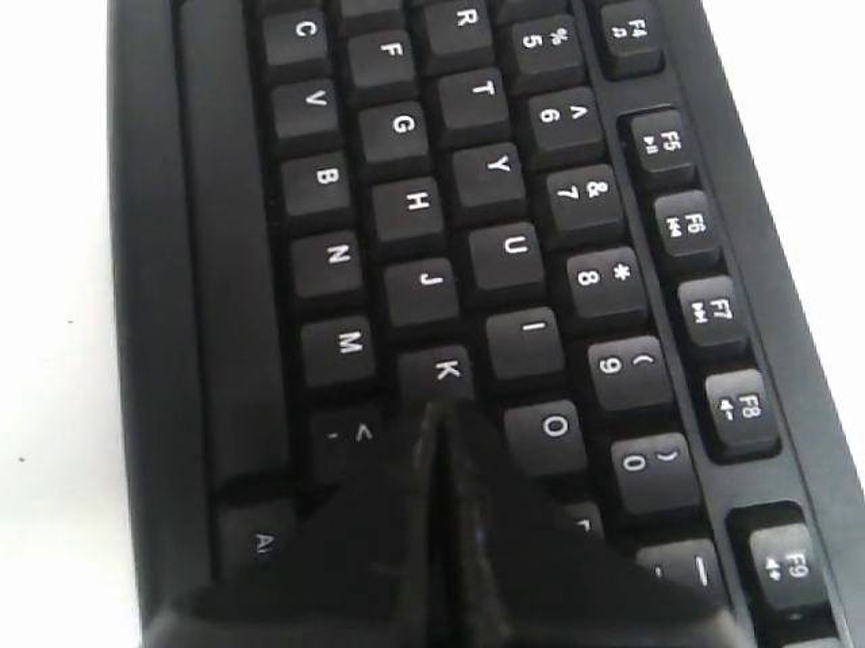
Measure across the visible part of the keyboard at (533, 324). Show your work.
Real size ≈ 14.6 cm
Opposite edges: (118, 324), (804, 324)
Apparent size = 804 - 118 = 686 px
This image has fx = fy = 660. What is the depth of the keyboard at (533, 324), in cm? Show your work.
Distance = focal length × real size / apparent size = 660 × 14.6 / 686 = 14.0 cm
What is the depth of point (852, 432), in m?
0.147
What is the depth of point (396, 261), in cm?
14.3
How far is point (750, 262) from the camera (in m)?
0.140
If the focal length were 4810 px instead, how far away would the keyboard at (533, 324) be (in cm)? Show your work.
Distance = focal length × real size / apparent size = 4810 × 14.6 / 686 = 102.4 cm
